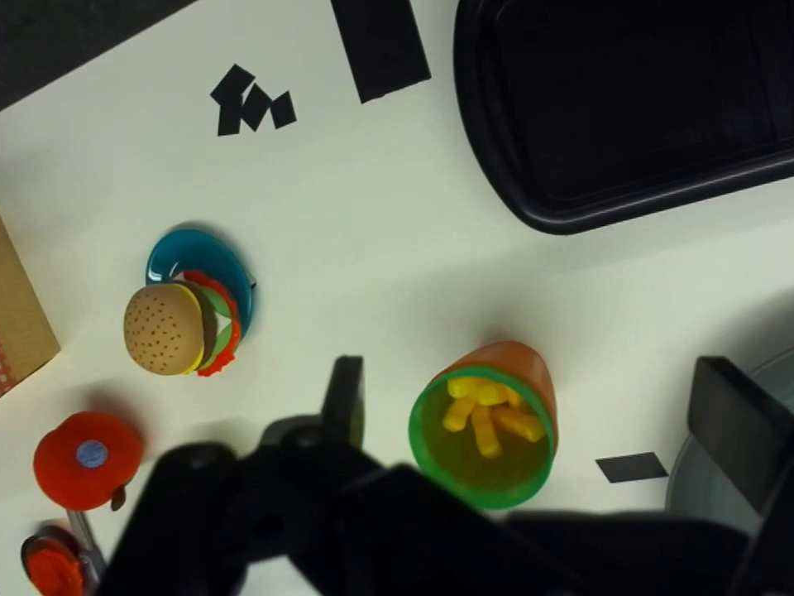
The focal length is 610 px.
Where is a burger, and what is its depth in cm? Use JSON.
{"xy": [182, 311], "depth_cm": 41.0}
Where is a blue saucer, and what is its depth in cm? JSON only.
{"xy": [189, 249], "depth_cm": 45.4}
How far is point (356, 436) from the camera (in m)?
0.13
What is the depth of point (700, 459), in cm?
35.6
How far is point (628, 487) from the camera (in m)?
0.39
